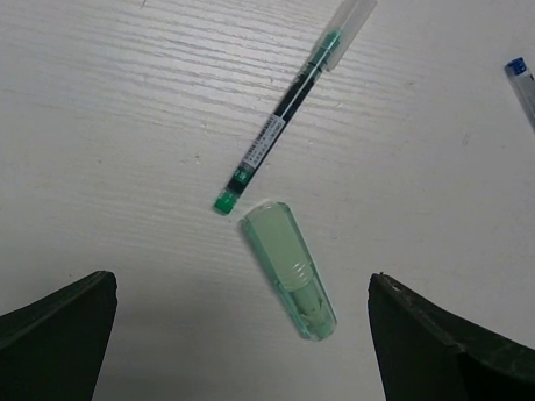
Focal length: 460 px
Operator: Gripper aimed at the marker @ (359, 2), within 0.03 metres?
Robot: No
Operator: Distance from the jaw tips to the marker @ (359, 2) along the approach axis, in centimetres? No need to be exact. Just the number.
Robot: 17
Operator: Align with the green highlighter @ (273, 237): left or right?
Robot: right
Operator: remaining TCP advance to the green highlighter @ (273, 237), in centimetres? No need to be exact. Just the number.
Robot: 7
